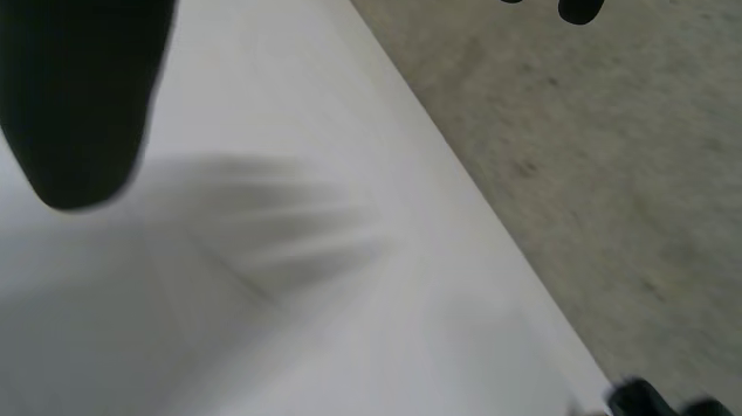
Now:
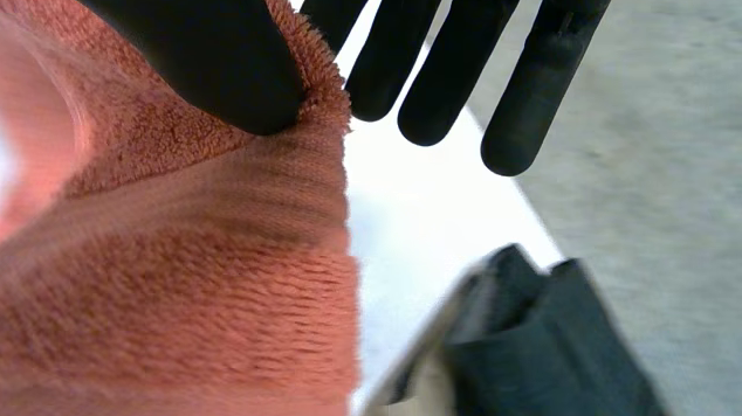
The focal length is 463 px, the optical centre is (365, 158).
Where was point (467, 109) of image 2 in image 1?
[509, 234]
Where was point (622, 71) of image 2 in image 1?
[673, 202]
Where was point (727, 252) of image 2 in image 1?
out of view
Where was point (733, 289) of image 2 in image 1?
out of view
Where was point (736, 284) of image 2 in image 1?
out of view
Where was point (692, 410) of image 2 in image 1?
out of view
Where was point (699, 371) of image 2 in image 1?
out of view
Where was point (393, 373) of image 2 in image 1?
out of view
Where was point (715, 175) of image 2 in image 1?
out of view
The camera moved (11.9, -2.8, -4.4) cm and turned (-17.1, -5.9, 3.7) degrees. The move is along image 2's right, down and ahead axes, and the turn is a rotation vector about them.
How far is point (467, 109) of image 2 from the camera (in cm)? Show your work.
In image 1: (509, 234)
Lens distortion: small
Without the rotation = (509, 234) rotated by (17.1, 5.9, -3.7) degrees = (564, 84)
Disparity in x = 564 - 467 = 97 px
Pixels from centre = 564 - 365 = 199 px
Depth = (focal length × move right - pixels from centre × move ahead) / disparity = (463 × 11.9 - 199 × (-4.4)) / 97 = (5509.7 - (-875.6)) / 97 = 6385.3 / 97 = 65.8 cm
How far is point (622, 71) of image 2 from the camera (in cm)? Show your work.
In image 1: (673, 202)
Lens distortion: small
Without the rotation = (673, 202) rotated by (17.1, 5.9, -3.7) degrees = (754, 36)
Disparity in x = 754 - 622 = 132 px
Pixels from centre = 754 - 365 = 389 px
Depth = (focal length × move right - pixels from centre × move ahead) / disparity = (463 × 11.9 - 389 × (-4.4)) / 132 = (5509.7 - (-1711.6)) / 132 = 7221.3 / 132 = 54.7 cm
